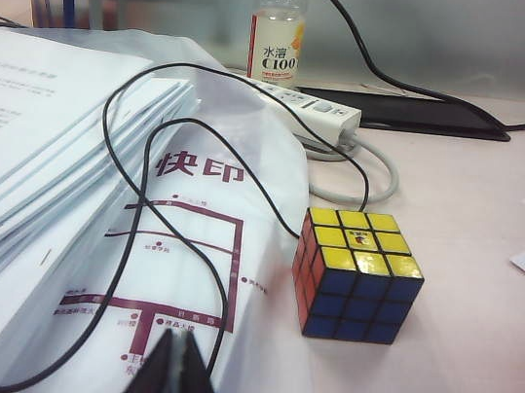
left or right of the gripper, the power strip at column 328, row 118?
I'm going with right.
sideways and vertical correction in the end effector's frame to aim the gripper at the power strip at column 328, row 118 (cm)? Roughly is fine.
It's 11 cm right and 10 cm down in the gripper's frame.
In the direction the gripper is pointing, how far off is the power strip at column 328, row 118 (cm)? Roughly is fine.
Looks like 35 cm.
